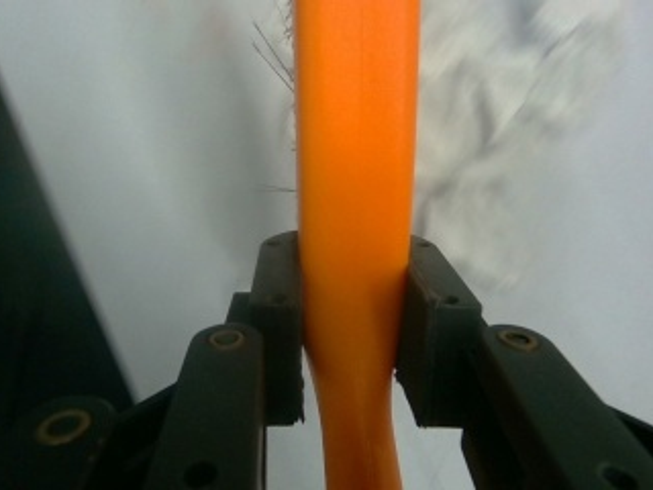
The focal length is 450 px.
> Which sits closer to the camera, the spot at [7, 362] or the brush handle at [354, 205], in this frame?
the brush handle at [354, 205]
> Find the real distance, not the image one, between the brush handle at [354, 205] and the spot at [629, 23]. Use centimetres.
23.7 centimetres
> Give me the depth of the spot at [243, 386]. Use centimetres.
6.0 centimetres
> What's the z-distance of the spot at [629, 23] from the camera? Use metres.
0.233 metres
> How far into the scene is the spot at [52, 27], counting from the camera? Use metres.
0.215 metres
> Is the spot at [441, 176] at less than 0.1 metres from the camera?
no
